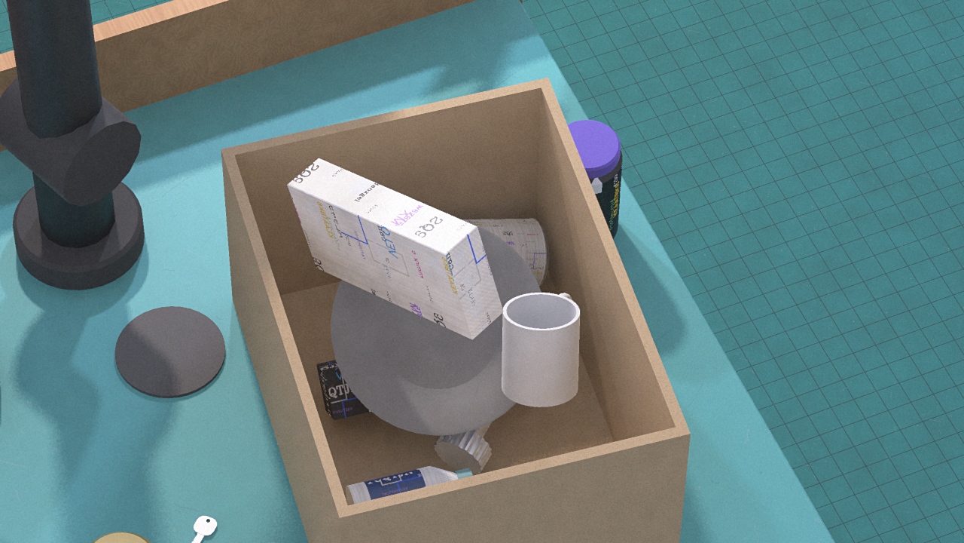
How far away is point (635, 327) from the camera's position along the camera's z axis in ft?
9.761

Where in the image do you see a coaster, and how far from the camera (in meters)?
[170,352], 3.216 meters

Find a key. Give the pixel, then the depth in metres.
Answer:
[204, 528], 3.103 metres

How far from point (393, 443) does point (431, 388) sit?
0.078 meters

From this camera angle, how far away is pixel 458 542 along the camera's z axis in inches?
115.52

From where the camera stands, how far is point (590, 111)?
4.367 m

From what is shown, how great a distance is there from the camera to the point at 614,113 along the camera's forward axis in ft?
14.325

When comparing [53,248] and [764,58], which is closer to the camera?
[53,248]

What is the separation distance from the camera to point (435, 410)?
310.2 cm

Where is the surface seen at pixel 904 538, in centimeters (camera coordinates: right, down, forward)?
(47.9, 30.3, 399.3)

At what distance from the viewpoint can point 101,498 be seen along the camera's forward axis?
312.4 centimetres

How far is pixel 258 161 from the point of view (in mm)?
3096

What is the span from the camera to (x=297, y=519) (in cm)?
311.3

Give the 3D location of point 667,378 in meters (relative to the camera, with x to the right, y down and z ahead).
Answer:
(0.155, 0.090, 2.940)

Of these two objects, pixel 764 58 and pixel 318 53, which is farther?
pixel 764 58

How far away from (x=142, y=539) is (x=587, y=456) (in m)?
0.383

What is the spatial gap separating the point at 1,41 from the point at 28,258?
1.224 metres

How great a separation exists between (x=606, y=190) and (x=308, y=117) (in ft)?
1.102

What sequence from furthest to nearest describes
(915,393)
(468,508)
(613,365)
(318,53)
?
(915,393) > (318,53) > (613,365) > (468,508)
